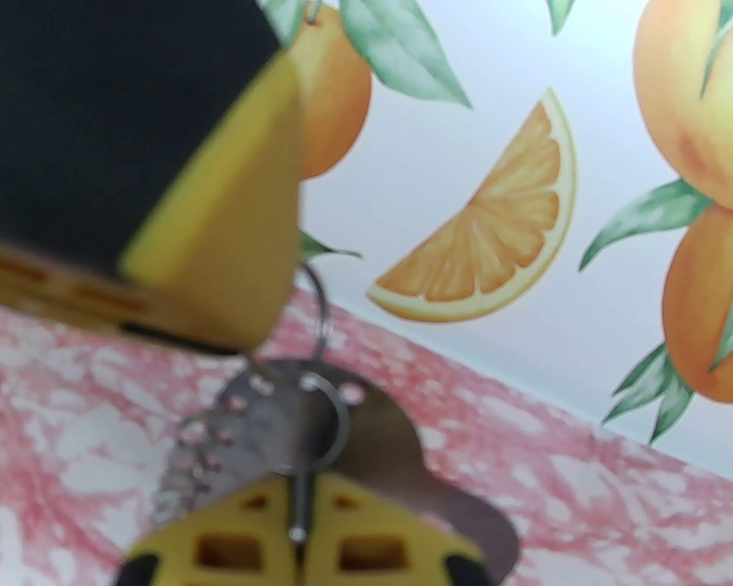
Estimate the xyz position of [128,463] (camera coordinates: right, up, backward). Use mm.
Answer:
(-184, -140, -354)

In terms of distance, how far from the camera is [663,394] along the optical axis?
0.551 metres

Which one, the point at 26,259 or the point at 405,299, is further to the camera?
the point at 405,299

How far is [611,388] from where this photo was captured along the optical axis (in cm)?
58.5

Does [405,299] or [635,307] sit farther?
[405,299]

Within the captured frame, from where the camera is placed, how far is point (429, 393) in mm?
562

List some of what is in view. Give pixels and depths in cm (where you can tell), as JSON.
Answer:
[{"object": "thin silvery key", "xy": [300, 493], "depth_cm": 8.0}, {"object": "keyring", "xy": [396, 463]}]

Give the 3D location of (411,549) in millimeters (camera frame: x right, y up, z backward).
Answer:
(7, -37, -66)

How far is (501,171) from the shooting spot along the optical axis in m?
0.591

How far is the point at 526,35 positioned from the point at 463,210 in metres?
0.235

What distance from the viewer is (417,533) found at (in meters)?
0.070

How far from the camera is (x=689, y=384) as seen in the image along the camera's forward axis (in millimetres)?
531

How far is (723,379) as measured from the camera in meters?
0.506

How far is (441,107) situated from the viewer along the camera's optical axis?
0.603 metres

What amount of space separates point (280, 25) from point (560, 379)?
2.081 ft

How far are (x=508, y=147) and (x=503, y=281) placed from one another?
166 millimetres

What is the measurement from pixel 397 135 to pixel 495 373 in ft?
1.101

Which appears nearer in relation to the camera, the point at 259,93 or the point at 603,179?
the point at 259,93
